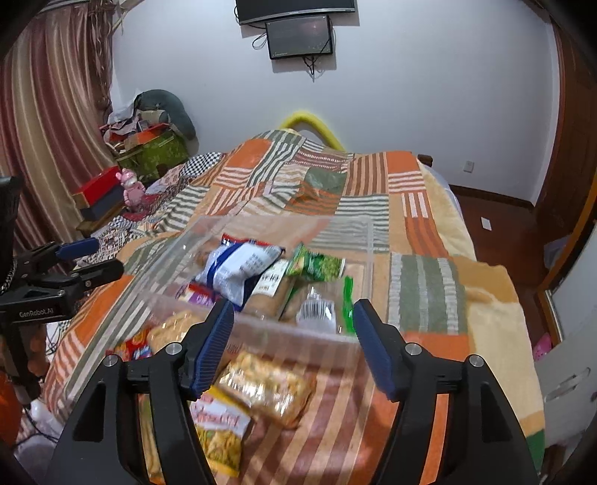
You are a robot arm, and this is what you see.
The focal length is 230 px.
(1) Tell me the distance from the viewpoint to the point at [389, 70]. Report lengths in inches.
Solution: 40.0 in.
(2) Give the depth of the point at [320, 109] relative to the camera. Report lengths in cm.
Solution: 132.1 cm.
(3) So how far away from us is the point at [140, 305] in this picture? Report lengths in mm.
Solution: 312 mm.
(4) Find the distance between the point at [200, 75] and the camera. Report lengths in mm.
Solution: 1237 mm.
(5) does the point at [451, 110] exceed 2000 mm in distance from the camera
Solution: No.
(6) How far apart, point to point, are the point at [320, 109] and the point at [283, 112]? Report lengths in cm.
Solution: 25.5 cm.
